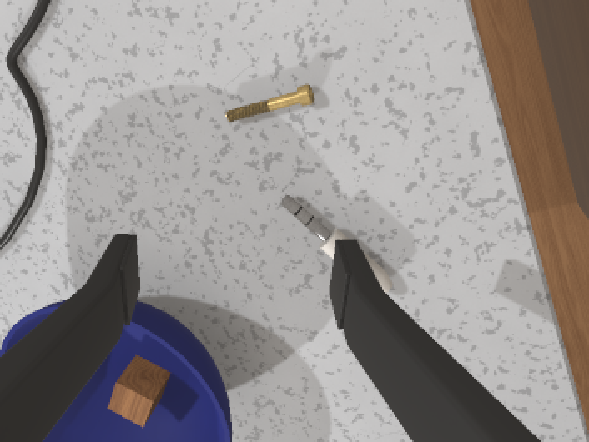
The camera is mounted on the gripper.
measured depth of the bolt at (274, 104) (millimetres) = 238
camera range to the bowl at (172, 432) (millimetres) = 340
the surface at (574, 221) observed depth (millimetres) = 1172
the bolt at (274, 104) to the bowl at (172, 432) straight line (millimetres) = 231
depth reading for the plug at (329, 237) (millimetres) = 261
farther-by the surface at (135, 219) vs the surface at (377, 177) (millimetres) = 42
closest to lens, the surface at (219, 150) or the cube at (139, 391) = surface at (219, 150)
